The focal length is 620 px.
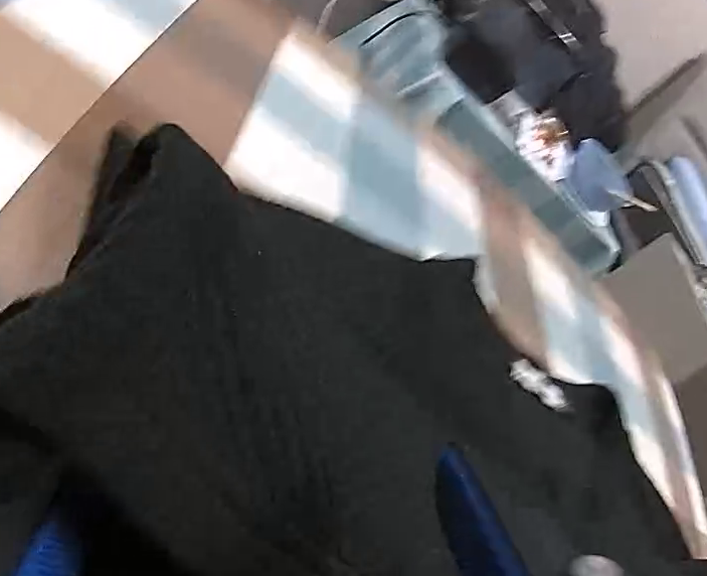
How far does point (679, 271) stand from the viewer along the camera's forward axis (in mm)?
1178

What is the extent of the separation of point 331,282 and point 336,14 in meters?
1.72

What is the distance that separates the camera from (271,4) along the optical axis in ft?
1.70

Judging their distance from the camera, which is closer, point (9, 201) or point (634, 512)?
point (9, 201)

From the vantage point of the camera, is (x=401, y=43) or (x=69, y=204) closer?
(x=69, y=204)

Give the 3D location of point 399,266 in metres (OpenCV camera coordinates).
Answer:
(0.026, -0.012, 0.356)

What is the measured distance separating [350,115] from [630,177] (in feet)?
9.58

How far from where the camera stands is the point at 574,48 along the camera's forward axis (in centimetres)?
147.0

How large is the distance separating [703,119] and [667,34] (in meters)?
0.51

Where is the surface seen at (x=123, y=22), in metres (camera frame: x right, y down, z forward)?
(-0.132, -0.159, 0.332)

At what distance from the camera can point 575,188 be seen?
4.710ft

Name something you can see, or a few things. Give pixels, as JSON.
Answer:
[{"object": "black knit sweater", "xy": [287, 357]}]

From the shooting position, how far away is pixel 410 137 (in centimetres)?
54.3

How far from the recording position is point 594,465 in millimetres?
414

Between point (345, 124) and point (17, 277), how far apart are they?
317 millimetres

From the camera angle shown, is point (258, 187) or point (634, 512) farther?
point (634, 512)

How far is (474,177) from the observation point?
60.5 cm

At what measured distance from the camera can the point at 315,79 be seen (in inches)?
18.70
